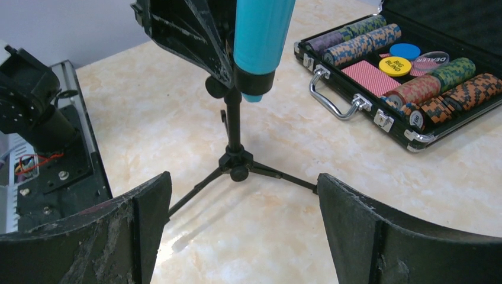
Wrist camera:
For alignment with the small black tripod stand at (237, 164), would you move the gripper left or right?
Left.

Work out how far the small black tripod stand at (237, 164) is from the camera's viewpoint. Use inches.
Around 12 inches.

